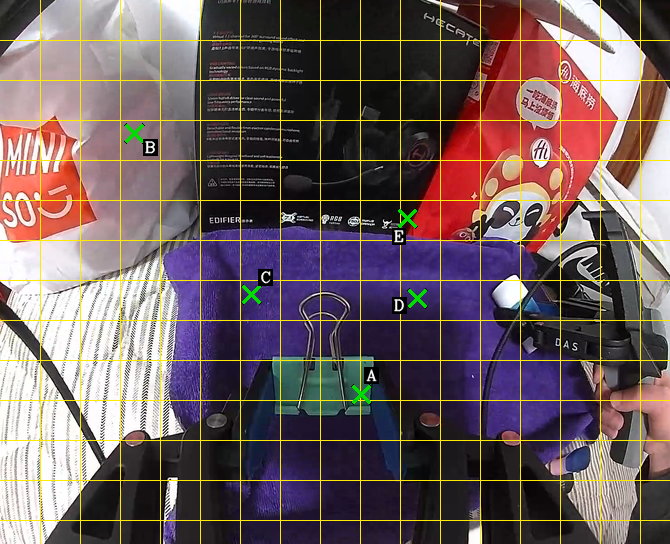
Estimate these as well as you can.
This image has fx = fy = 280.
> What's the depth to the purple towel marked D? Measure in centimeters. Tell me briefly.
The range from the camera to the purple towel marked D is 23.5 centimetres.
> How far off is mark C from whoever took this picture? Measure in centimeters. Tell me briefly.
From the viewpoint of this photo, mark C is 19.3 centimetres away.
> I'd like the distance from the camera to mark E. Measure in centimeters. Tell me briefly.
In camera coordinates, mark E has a depth of 27.6 centimetres.
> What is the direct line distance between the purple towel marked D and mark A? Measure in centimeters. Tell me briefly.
The distance from the purple towel marked D to mark A is 14.4 centimetres.
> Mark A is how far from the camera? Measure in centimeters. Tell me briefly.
The camera is separated from mark A by 10.7 centimetres.
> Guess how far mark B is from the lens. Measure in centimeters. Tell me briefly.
The camera sees mark B at a depth of 12.1 centimetres.
